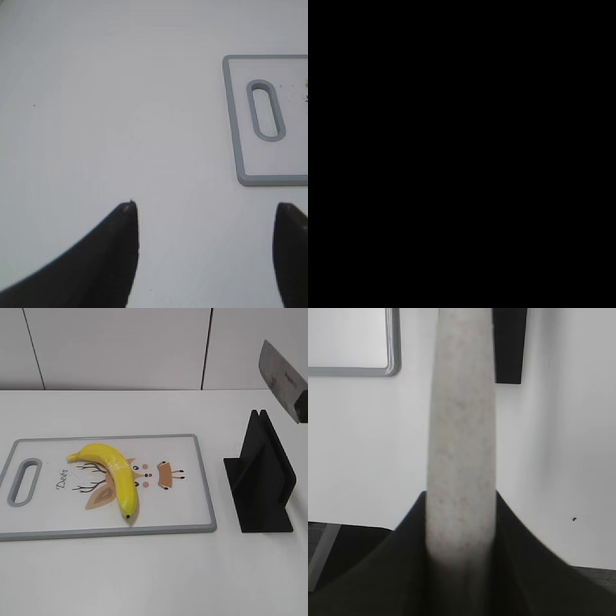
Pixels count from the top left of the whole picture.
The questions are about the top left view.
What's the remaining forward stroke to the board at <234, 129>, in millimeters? Around 316 mm to go.
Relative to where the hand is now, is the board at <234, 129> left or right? The answer is right.
